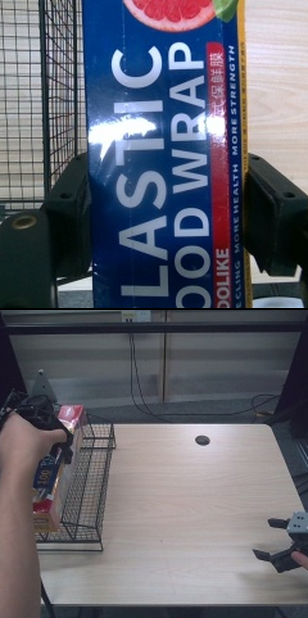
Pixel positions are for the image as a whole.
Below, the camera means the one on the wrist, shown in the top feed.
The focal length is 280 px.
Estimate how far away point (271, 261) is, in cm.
7.5
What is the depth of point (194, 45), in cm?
8.1
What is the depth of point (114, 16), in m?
0.080
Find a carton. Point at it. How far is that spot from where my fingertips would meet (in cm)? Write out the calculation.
Where the fingertips would meet: at (162, 172), depth ≈ 11.4 cm
Carton: at (162, 159), depth ≈ 8.3 cm
Forward = object depth - fingertip depth = 8.3 - 11.4 = -3.1 cm
Right of the fingertips ≈ -0.3 cm
Down from the fingertips ≈ -0.6 cm
Straight-line distance = √(forward² + right² + down²) = √((-3.1)² + (-0.3)² + (-0.6)²) = 3.2 cm
